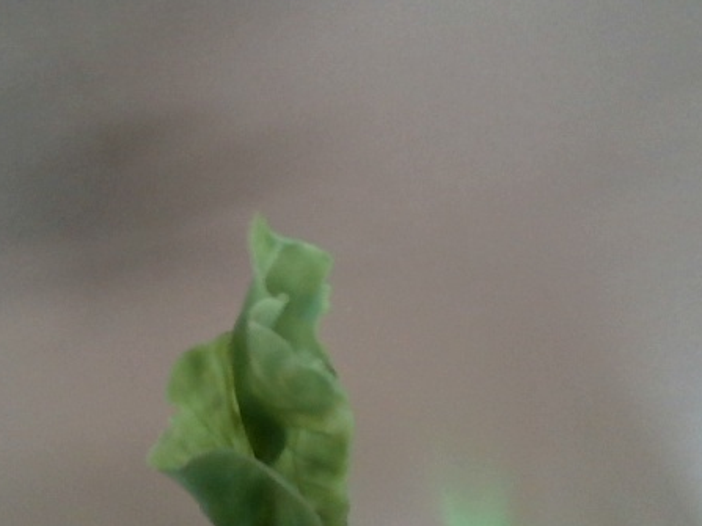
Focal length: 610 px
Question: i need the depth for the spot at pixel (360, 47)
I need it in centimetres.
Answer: roughly 31.7 cm

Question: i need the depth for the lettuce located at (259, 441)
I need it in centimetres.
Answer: roughly 12.6 cm

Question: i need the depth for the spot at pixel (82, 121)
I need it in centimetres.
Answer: roughly 32.0 cm

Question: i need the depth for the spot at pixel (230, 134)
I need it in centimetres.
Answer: roughly 33.4 cm

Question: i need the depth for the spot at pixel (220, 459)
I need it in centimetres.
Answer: roughly 11.9 cm

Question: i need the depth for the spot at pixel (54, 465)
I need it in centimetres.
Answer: roughly 47.9 cm

